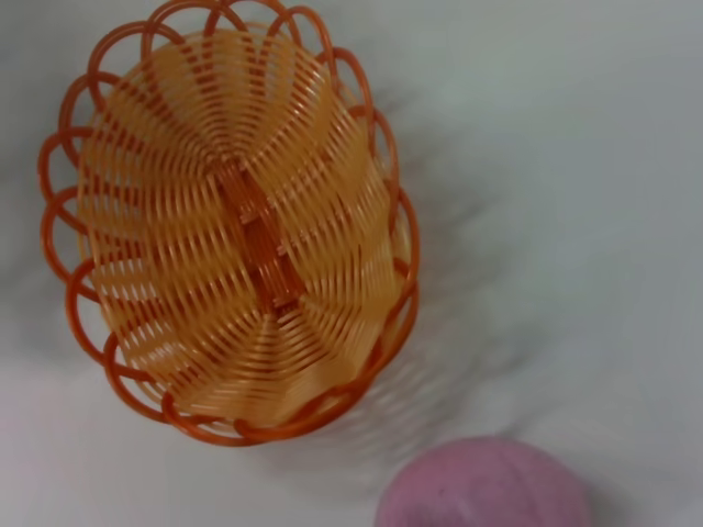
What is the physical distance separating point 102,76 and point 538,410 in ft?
0.664

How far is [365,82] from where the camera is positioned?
0.735 ft

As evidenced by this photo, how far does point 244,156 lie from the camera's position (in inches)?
10.46

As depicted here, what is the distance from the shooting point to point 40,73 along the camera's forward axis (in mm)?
326

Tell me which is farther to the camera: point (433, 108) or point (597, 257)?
point (433, 108)

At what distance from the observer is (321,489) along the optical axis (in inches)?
8.57

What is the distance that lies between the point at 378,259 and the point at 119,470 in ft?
0.388

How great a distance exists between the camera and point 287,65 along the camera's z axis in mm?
253

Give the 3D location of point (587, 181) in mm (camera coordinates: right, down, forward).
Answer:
(82, -30, 240)

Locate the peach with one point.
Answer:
(483, 483)

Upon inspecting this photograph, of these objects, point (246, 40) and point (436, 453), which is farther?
point (246, 40)

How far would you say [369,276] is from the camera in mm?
222

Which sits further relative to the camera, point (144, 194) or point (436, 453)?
point (144, 194)

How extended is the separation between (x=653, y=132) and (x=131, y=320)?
19.6 centimetres

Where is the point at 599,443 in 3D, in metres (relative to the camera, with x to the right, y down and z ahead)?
(0.073, 0.054, 0.205)

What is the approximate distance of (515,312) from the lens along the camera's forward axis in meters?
0.227

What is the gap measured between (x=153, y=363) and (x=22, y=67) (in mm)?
196

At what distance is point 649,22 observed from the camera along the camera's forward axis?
26.2 cm

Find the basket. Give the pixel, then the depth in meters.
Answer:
(236, 226), 0.255 meters
